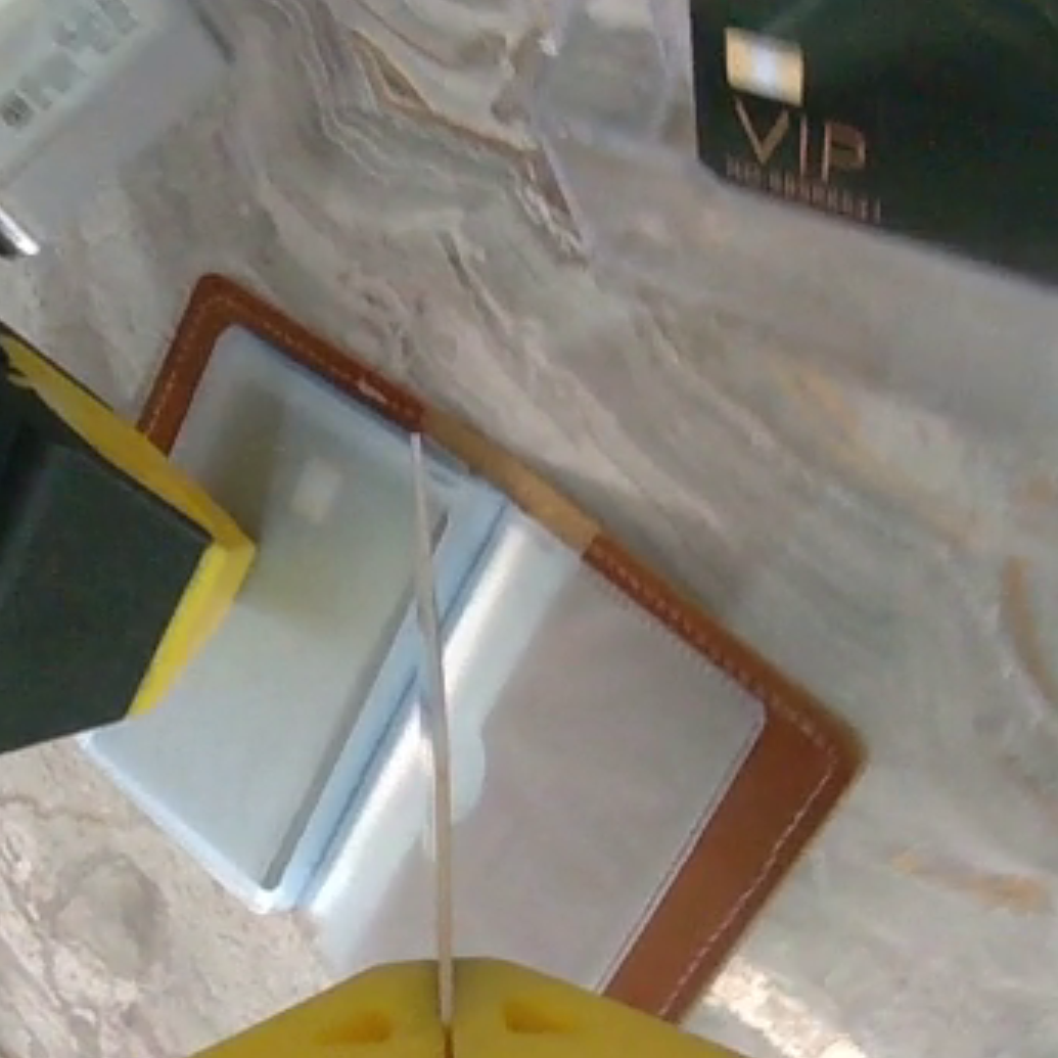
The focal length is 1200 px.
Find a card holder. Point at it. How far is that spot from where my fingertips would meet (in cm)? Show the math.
Where the fingertips would meet: pixel (450, 1022), depth ≈ 9.3 cm
Card holder: pixel (648, 774), depth ≈ 20.9 cm
Forward = object depth - fingertip depth = 20.9 - 9.3 = 11.6 cm
Right of the fingertips ≈ 3.6 cm
Down from the fingertips ≈ 0.0 cm
Total distance = √(forward² + right² + down²) = √(11.6² + 3.6² + 0.0²) = 12.1 cm
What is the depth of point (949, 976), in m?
0.188
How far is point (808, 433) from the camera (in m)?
0.190
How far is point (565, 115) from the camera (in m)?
0.204
